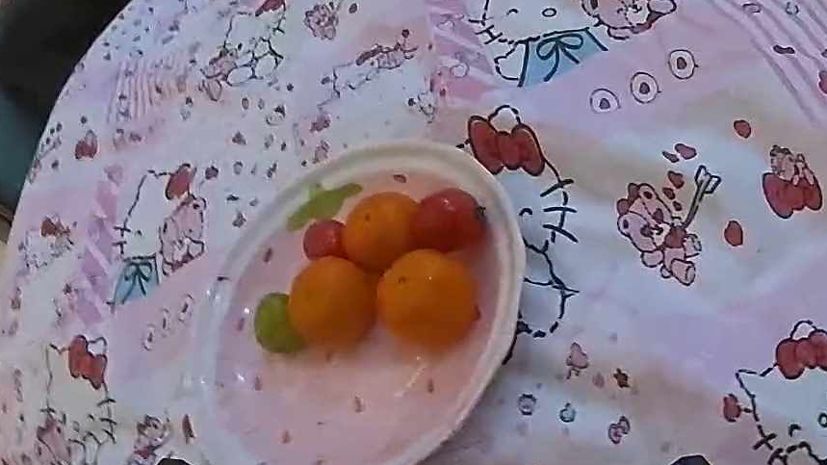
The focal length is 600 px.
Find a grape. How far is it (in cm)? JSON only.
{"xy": [278, 323], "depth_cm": 30.3}
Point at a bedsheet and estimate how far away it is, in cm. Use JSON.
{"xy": [792, 257], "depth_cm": 20.5}
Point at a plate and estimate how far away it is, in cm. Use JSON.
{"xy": [359, 428], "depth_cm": 27.4}
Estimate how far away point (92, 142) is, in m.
0.491
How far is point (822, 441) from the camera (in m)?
0.156
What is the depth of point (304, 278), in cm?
28.7
